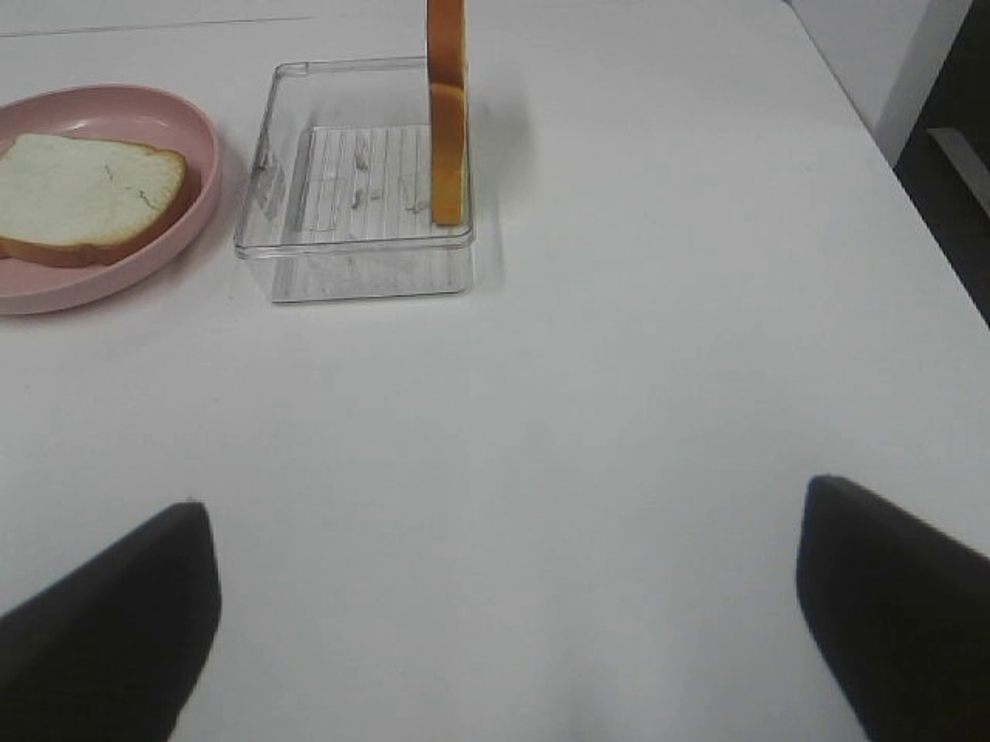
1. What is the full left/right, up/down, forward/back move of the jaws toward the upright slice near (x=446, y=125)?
Left: 2.0 cm, up: 3.1 cm, forward: 35.1 cm.
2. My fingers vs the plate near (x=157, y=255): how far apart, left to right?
Left: 19.0 cm.
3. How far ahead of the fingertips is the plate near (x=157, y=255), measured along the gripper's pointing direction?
Around 34.7 cm.
